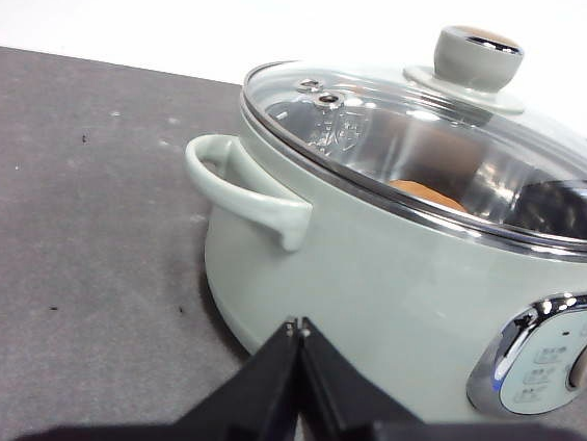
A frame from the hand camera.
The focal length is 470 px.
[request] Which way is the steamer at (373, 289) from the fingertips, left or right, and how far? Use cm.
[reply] I'd say 3.2 centimetres to the right.
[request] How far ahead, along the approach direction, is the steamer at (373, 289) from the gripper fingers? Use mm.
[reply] It's 66 millimetres.
